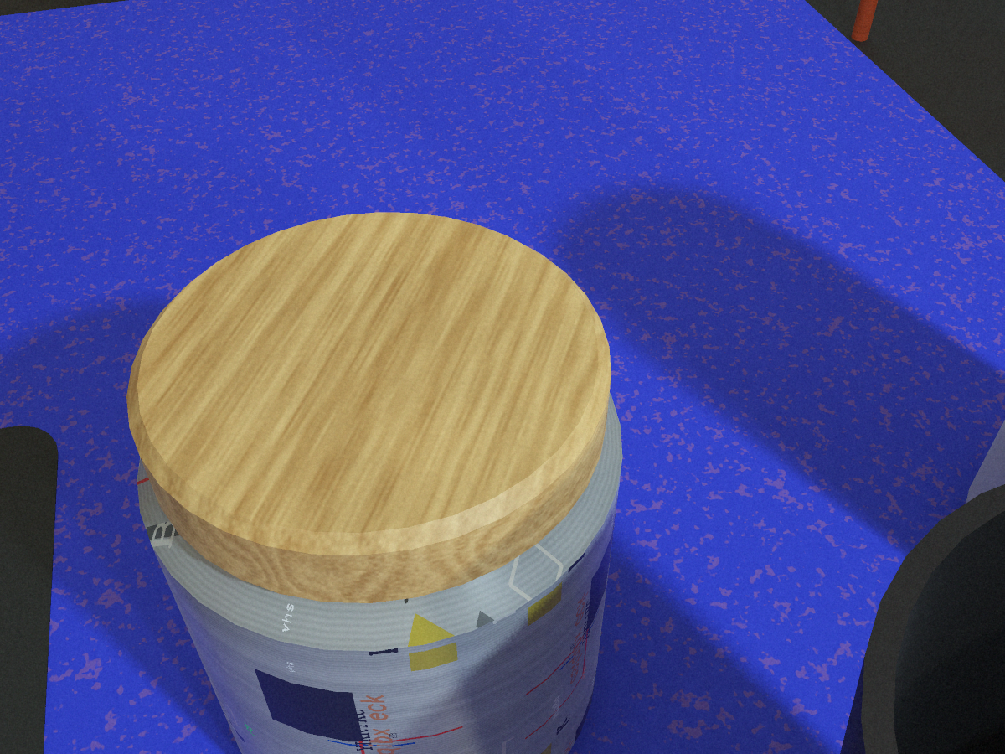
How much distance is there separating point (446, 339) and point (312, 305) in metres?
0.02

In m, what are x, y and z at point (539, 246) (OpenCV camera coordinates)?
(0.012, -0.042, 0.321)

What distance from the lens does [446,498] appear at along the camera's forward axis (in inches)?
5.13

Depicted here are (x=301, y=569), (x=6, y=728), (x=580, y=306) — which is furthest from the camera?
(x=6, y=728)

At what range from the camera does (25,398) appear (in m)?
0.28

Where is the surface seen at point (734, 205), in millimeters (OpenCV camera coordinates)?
(78, -57, 337)

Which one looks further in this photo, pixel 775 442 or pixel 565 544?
pixel 775 442

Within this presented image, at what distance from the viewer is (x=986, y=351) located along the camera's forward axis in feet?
0.94

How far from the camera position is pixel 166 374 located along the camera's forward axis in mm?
146

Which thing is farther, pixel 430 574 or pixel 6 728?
pixel 6 728

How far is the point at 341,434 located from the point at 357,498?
0.45 inches

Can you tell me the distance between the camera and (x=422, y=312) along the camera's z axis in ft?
0.51

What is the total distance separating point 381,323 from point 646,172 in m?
0.22

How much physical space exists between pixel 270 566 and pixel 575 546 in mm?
44

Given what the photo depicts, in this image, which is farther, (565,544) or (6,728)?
(6,728)

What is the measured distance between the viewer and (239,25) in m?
0.43

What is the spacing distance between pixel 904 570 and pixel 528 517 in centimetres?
4.8

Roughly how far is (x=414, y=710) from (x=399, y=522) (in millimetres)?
39

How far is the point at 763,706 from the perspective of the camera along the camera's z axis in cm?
21.2

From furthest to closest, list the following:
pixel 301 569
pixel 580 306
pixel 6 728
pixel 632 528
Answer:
pixel 632 528 → pixel 6 728 → pixel 580 306 → pixel 301 569

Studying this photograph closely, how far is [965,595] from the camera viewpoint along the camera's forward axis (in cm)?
12.1

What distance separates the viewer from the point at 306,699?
14.9cm

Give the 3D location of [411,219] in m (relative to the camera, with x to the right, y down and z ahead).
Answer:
(-0.016, -0.027, 0.172)
